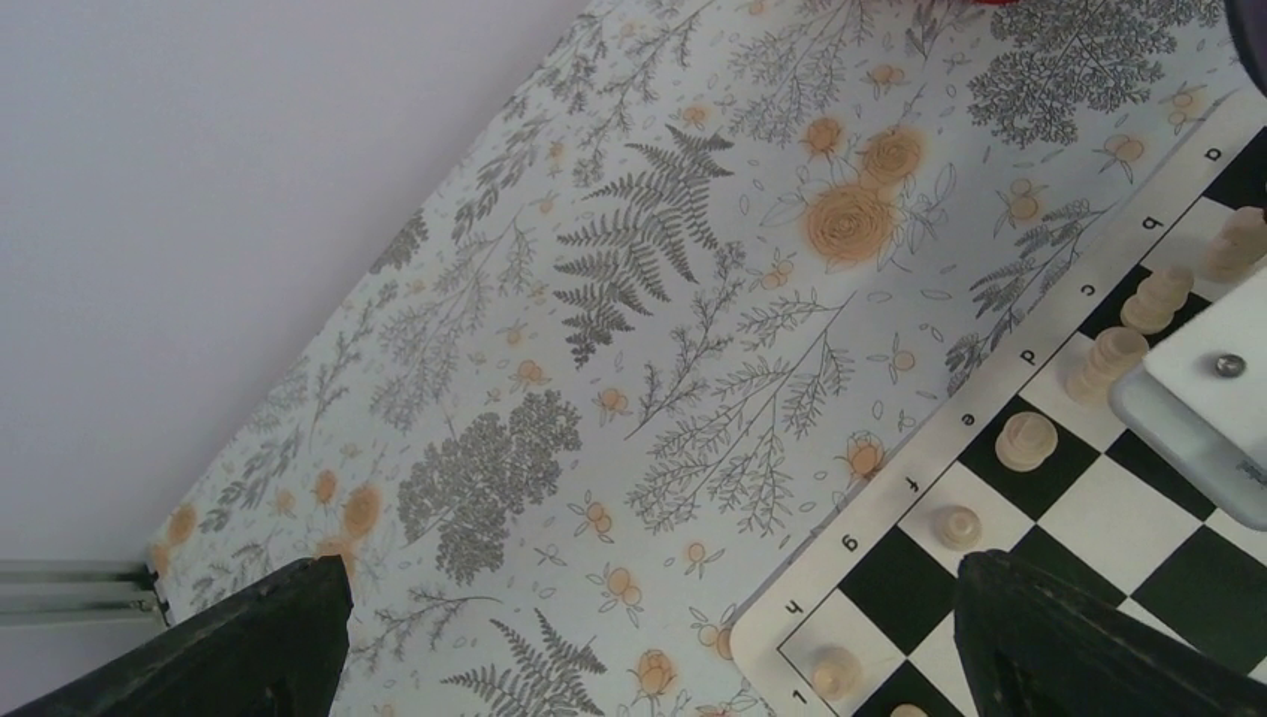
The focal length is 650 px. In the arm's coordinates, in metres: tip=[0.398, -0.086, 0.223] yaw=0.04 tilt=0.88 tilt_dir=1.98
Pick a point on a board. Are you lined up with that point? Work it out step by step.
Board: at (1101, 516)
Where the gripper would land if lowered vertically: (848, 598)
Offset right in the image ≈ 0.098 m
Offset up in the image ≈ 0.028 m
Image right, in the arm's axes = (cos(yaw), sin(yaw)) = (cos(0.04), sin(0.04)) = (0.999, 0.040)
Image up, in the arm's axes = (-sin(yaw), cos(yaw)) = (-0.040, 0.999)
Move = offset right × image right + offset up × image up = 0.098 × (0.999, 0.040) + 0.028 × (-0.040, 0.999) = (0.097, 0.032) m
Target = tip + move = (0.398, -0.086) + (0.097, 0.032) = (0.495, -0.054) m
Distance to move = √(0.097² + 0.032²) = 0.102 m
Lined up (within 0.02 m)? 0.102 ≥ 0.02, so no
